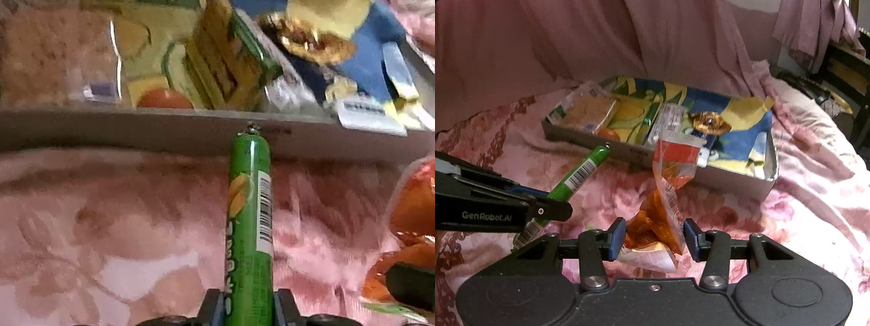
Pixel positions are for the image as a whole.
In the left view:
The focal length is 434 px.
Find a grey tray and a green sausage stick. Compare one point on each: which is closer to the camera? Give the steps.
Grey tray: at (129, 136), depth: about 22.5 cm
Green sausage stick: at (249, 235), depth: about 15.2 cm
Depths: 15.2 < 22.5
Answer: green sausage stick
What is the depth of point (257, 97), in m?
0.247
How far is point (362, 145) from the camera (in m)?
0.271
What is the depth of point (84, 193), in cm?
21.7
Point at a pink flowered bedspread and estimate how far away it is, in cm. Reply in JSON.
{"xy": [13, 247], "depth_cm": 18.5}
